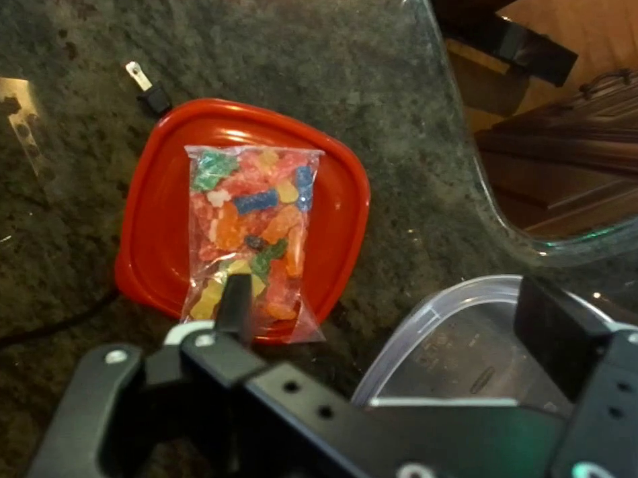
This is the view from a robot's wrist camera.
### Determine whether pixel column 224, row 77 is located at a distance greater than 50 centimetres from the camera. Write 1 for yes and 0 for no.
0

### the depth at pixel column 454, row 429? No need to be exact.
Its depth is about 9 centimetres.

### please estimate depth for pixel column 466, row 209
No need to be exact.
Approximately 34 centimetres.

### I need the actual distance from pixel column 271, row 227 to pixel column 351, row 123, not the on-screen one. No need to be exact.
Somewhere around 9 centimetres.

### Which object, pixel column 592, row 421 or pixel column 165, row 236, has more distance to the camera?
I'd go with pixel column 165, row 236.

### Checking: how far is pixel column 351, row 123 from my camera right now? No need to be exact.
About 33 centimetres.

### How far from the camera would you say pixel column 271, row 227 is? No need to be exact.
31 centimetres, roughly.

